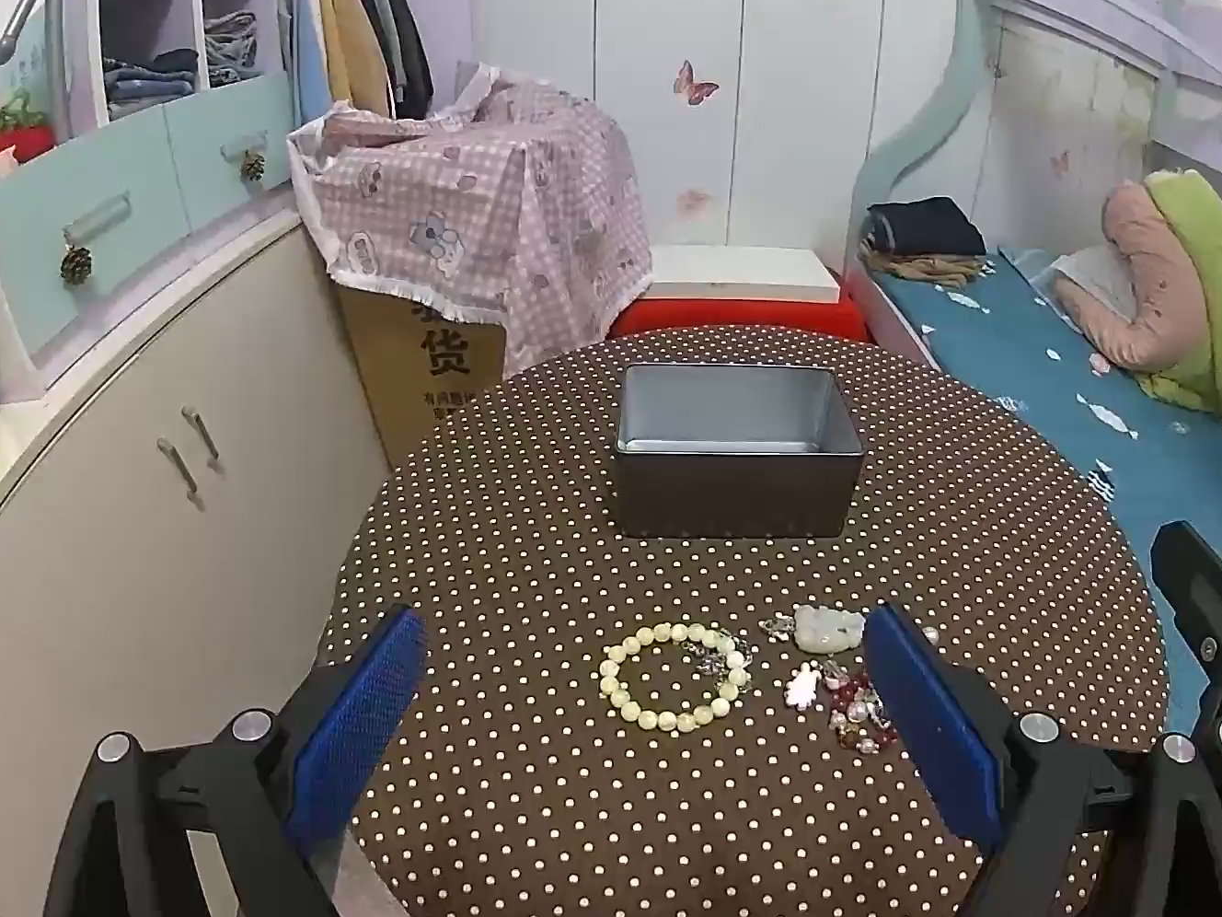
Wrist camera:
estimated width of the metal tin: 5.7 inches
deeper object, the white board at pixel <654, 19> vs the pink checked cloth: The white board
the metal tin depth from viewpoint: 16.5 inches
